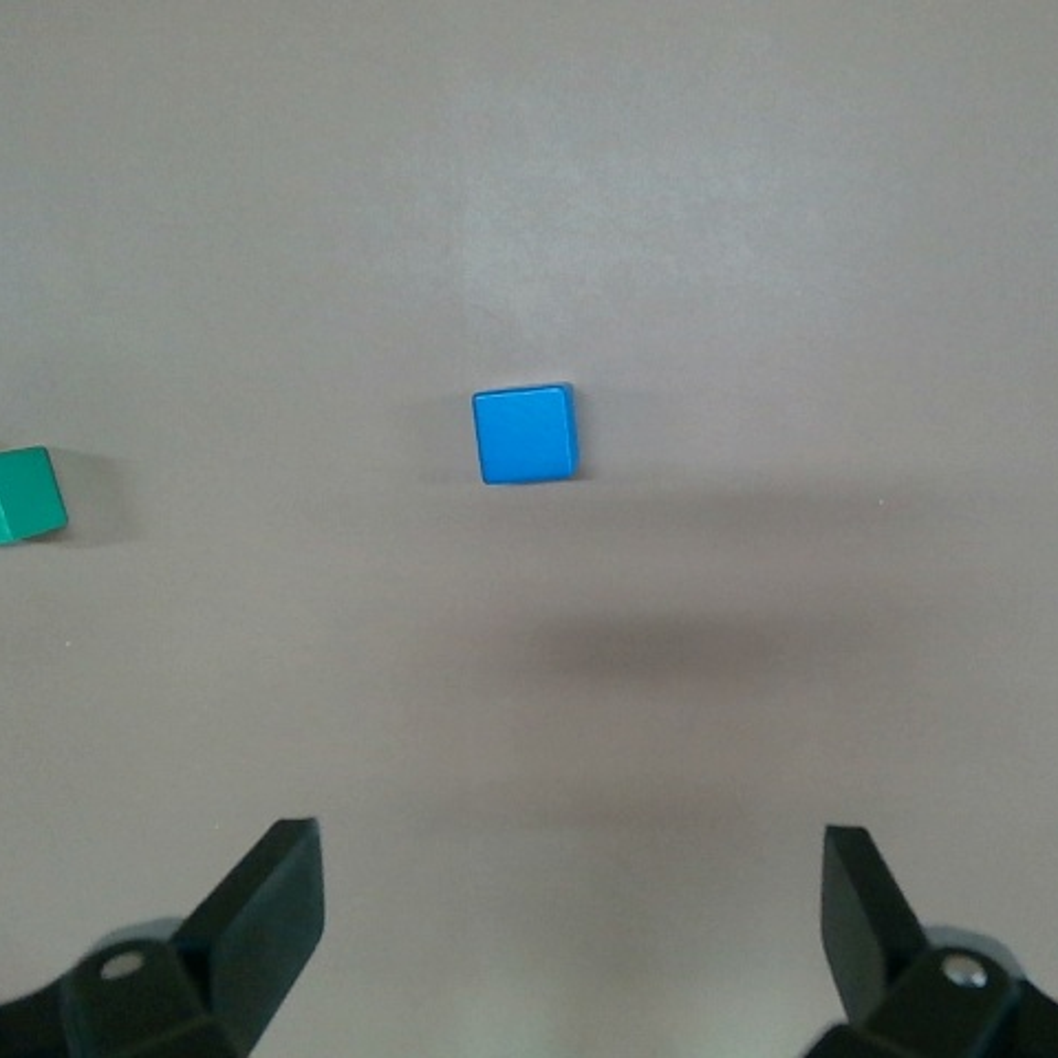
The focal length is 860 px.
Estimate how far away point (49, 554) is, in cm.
52.6
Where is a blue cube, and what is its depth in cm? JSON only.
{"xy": [525, 428], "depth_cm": 46.0}
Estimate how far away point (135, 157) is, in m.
0.476
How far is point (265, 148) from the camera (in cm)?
47.4
